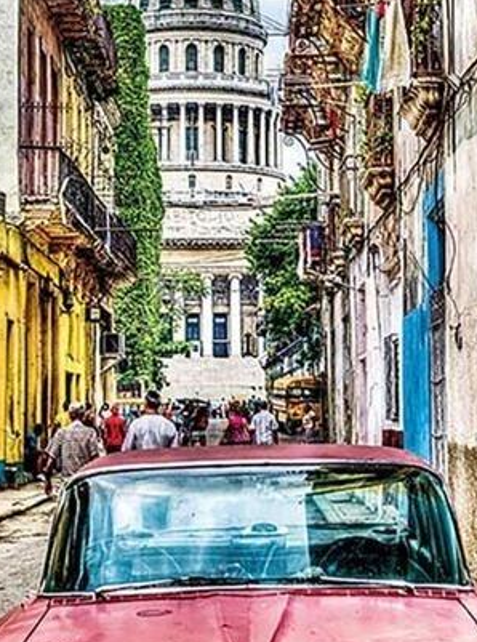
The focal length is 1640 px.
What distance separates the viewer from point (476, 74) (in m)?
10.1

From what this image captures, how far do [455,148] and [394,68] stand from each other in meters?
4.69

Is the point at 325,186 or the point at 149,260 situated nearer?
the point at 325,186

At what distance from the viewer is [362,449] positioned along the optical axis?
5.06 m

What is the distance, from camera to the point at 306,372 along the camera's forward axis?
117ft

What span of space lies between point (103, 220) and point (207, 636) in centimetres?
2254

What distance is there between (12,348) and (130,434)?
4.36m

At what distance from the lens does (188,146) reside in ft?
178

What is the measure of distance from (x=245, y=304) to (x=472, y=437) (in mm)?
41625

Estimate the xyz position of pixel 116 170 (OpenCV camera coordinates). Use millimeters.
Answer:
(-2926, -3593, 39302)

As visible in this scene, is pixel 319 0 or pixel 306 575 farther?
pixel 319 0

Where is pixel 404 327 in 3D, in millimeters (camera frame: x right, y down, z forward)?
(1502, 58, 14844)

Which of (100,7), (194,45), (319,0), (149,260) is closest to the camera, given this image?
(319,0)

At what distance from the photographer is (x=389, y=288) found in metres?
17.1

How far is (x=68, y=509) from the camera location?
4791mm

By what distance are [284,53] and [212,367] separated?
29018 mm

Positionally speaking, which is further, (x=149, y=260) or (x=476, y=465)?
(x=149, y=260)

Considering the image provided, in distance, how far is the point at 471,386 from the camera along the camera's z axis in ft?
33.9

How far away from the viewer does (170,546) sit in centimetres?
457

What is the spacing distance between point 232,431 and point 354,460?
50.7ft

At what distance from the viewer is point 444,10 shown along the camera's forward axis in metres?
11.5

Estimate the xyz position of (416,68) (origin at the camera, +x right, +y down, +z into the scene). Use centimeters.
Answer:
(128, -181, 1179)

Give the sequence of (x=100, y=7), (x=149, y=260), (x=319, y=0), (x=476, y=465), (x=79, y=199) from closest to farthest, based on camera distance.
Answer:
(x=476, y=465) < (x=319, y=0) < (x=79, y=199) < (x=100, y=7) < (x=149, y=260)
